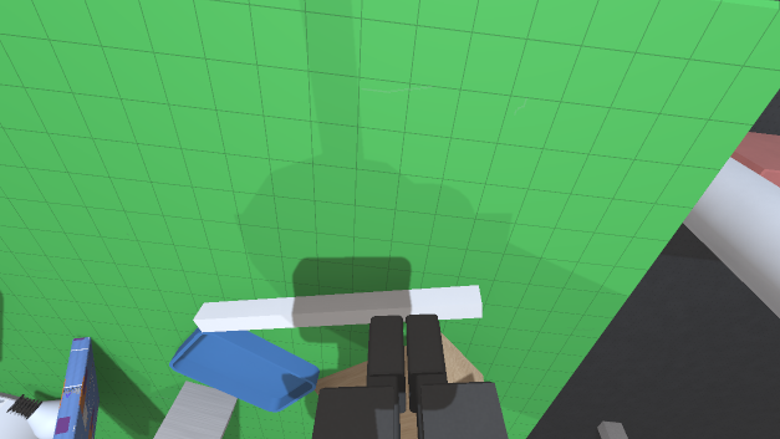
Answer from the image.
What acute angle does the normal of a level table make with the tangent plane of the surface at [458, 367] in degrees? 0°.
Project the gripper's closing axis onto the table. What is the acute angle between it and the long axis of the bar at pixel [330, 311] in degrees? 6°.
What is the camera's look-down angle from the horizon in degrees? 55°.
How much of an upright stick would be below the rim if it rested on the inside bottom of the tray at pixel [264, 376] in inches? 0.4 inches.
